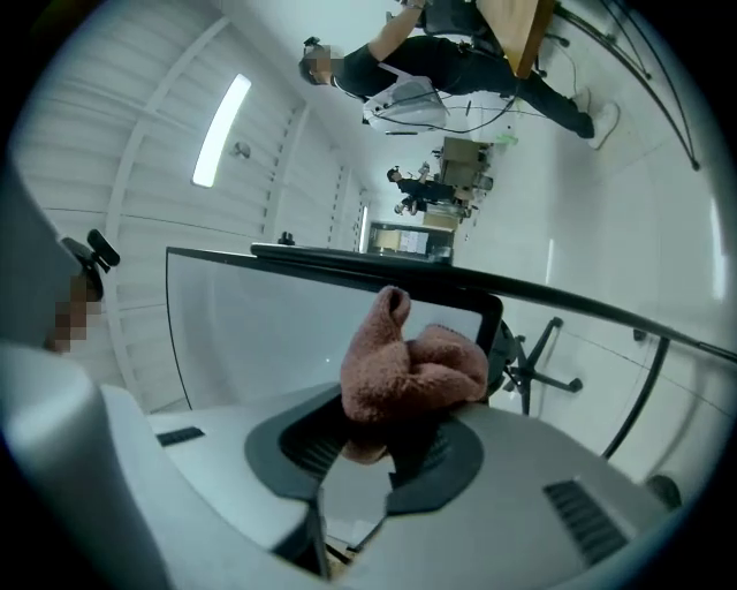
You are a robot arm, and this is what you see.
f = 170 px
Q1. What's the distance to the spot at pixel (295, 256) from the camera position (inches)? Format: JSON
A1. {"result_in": 8.0}

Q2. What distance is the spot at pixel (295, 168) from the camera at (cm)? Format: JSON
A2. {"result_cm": 216.3}

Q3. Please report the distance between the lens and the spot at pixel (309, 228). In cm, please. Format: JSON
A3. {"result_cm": 293.6}

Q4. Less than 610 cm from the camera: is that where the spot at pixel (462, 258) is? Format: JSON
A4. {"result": true}

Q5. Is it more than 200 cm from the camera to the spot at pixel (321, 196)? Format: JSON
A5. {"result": true}

